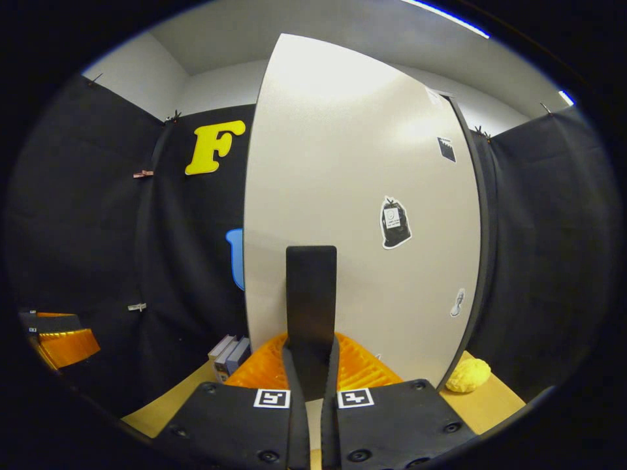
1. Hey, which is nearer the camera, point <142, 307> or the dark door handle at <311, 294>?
The dark door handle at <311, 294>
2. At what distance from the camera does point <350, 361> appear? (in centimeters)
9.5 centimeters
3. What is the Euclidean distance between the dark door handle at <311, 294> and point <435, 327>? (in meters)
0.147 meters
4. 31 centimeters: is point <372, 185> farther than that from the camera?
No
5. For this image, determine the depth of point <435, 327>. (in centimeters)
16.3 centimeters
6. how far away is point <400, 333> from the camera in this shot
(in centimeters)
15.6 centimeters
